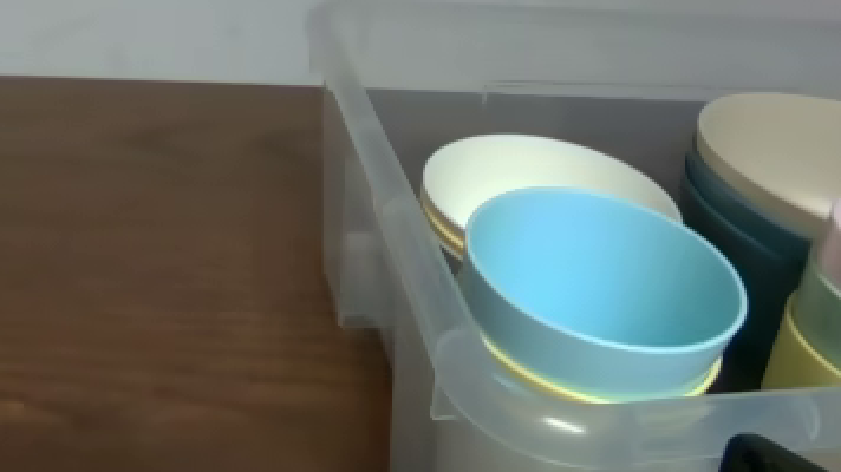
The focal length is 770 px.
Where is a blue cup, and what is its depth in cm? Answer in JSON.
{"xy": [601, 284], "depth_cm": 24.3}
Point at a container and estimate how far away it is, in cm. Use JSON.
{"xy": [383, 232], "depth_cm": 20.8}
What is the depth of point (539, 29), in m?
0.398
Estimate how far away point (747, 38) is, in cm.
42.2
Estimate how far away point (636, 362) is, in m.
0.186
